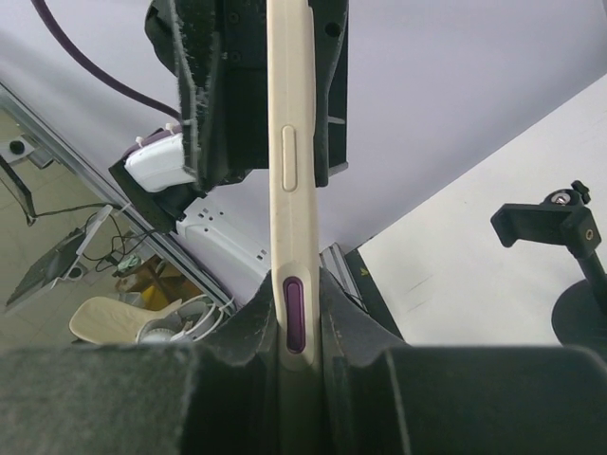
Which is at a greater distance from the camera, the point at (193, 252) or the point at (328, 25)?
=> the point at (193, 252)
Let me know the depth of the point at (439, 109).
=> 76.6 cm
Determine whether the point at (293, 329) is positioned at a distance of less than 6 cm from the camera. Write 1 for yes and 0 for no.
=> 0
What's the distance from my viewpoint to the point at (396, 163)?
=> 80.7 cm
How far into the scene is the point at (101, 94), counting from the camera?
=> 69.3 cm
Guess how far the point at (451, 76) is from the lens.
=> 74.0 cm
